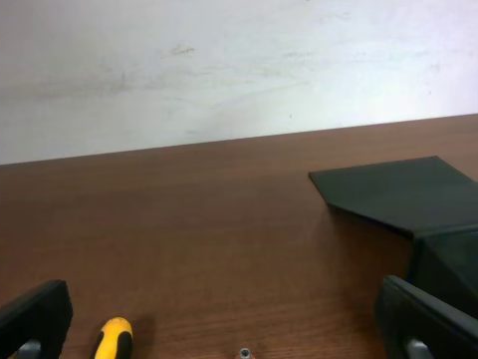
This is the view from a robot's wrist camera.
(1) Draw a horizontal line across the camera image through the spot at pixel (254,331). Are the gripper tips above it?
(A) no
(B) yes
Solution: B
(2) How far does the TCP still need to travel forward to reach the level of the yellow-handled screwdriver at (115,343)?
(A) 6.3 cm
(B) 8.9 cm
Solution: B
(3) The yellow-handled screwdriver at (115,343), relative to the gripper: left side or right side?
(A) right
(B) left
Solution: B
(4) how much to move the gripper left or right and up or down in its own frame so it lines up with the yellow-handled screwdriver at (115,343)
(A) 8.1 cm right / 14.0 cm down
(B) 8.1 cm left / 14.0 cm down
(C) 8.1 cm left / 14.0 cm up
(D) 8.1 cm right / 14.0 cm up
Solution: B
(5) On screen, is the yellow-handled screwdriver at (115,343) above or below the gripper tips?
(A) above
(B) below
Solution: B
